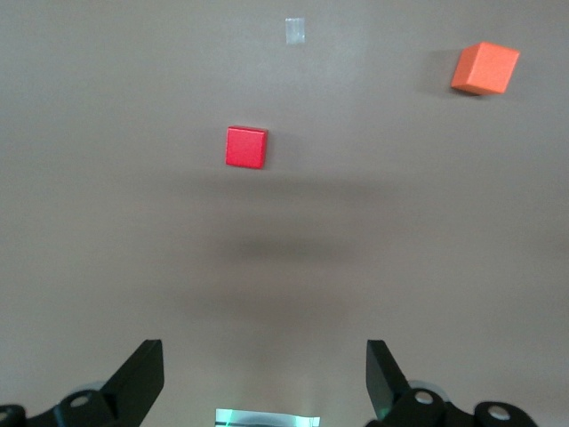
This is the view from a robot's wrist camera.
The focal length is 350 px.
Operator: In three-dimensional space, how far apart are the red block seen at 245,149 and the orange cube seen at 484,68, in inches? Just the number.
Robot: 12.2
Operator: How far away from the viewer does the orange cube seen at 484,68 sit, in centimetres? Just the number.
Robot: 41.4
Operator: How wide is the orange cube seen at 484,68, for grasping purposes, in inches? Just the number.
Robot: 2.5
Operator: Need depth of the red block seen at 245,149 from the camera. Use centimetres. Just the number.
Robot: 44.8
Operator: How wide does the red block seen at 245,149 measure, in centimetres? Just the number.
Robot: 5.1
